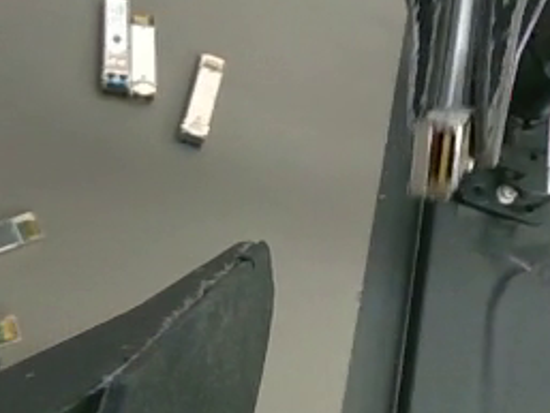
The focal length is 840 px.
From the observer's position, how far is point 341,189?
1.686 ft

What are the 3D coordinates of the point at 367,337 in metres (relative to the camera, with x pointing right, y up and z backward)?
(0.054, -0.076, -0.492)

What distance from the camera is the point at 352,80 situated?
1.783ft

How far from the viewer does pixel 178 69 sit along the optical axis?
0.50 metres

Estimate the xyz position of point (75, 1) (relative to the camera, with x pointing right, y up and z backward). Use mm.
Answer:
(-109, 115, -490)

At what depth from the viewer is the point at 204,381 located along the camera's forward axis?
11.6 cm

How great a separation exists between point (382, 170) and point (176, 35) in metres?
0.15

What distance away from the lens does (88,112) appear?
0.47 meters

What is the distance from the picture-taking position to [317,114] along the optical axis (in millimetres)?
525

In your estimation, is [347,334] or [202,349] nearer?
[202,349]

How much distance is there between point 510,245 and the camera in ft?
1.76

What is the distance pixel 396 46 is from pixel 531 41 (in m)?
0.11

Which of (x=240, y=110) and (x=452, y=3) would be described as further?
(x=240, y=110)

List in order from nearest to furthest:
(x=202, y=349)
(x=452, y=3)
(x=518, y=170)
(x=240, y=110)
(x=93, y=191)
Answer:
(x=202, y=349) < (x=452, y=3) < (x=93, y=191) < (x=240, y=110) < (x=518, y=170)

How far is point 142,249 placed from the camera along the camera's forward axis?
46.0 centimetres

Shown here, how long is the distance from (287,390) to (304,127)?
0.16 metres

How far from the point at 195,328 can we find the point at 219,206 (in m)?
0.37

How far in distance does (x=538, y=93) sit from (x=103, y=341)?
0.46 m

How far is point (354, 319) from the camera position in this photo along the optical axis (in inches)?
19.27

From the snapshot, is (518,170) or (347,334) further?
(518,170)

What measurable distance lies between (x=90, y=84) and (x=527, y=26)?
0.34m

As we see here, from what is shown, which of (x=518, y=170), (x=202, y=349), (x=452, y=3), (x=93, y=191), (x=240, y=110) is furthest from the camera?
(x=518, y=170)

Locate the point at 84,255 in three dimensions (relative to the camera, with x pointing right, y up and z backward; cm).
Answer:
(-9.3, -2.4, -44.8)
